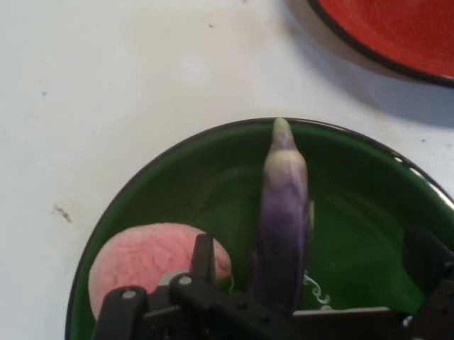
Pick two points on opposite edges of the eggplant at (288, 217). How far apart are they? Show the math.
Actual size ≈ 2.5 cm
Edges: (260, 214), (309, 220)
Size in the image = sqrt((309 - 260)^2 + (220 - 214)^2) = 49 px
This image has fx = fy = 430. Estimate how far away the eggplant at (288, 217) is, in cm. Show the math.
Distance = focal length * actual size / size in the image = 430 * 2.5 / 49 = 21.9 cm
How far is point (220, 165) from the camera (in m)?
0.26
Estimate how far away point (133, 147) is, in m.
0.29
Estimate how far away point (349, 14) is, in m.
0.27
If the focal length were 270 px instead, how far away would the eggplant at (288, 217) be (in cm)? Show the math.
Distance = focal length * actual size / size in the image = 270 * 2.5 / 49 = 13.8 cm
